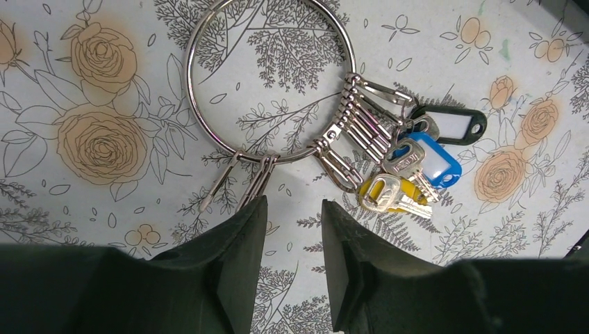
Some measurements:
Prompt: At what distance from the camera does the point at (112, 107) appear?
Response: The camera is 13.7 cm from the point at (112, 107).

Prompt: Is the point at (490, 236) or the point at (363, 133) the nearer one?
Response: The point at (363, 133), I think.

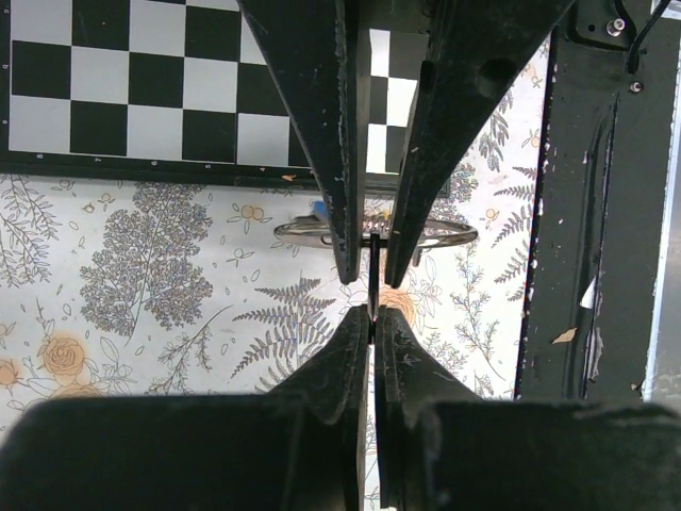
Prompt: At what distance from the camera does the point at (670, 230) appear?
Response: The camera is 38.0 cm from the point at (670, 230).

Prompt: Is the point at (358, 216) or the point at (494, 293) the nearer one?
Response: The point at (358, 216), I think.

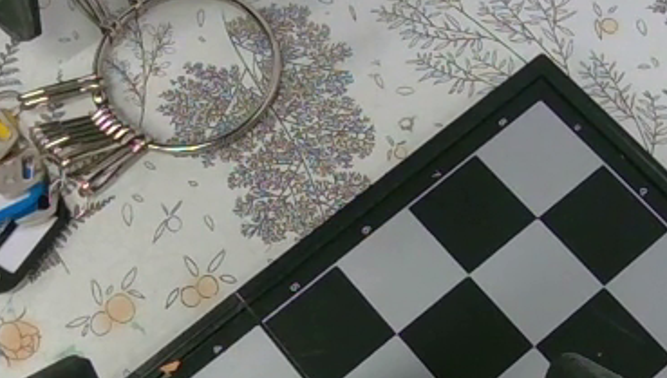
Prompt: At what distance from the camera does the point at (91, 31) appear?
Response: The camera is 36.8 cm from the point at (91, 31).

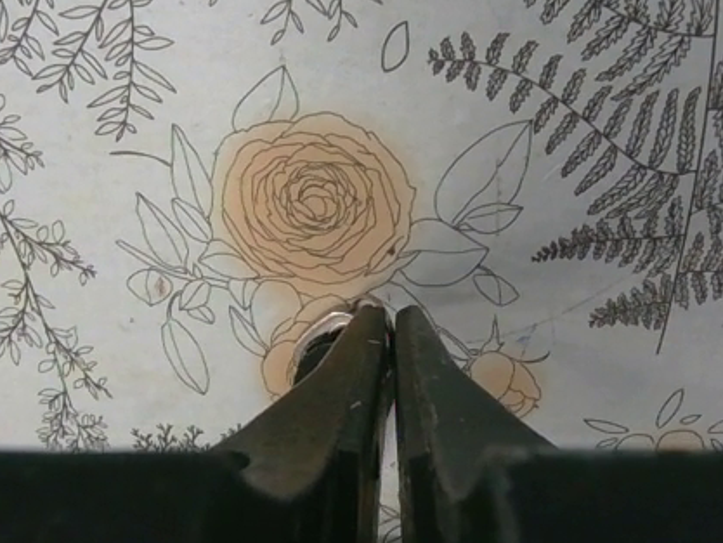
Prompt: At what distance from the camera does the point at (215, 0) appear?
Response: The camera is 13.1 cm from the point at (215, 0).

